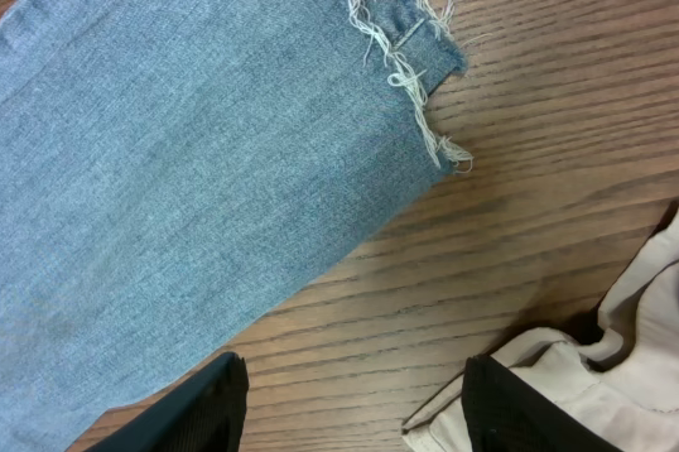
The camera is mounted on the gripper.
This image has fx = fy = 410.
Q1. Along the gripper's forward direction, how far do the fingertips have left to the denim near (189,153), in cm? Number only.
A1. 11.5

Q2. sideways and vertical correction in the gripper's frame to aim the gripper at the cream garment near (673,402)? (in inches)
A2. right: 4.3, down: 1.6

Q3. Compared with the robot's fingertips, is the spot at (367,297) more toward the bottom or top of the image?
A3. top

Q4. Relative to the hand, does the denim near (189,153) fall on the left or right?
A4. left

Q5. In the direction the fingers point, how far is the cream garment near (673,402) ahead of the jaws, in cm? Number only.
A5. 2.9

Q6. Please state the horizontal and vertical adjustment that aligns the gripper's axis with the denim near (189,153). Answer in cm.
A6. left: 7.7, up: 2.3

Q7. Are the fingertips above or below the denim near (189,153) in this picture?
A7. below

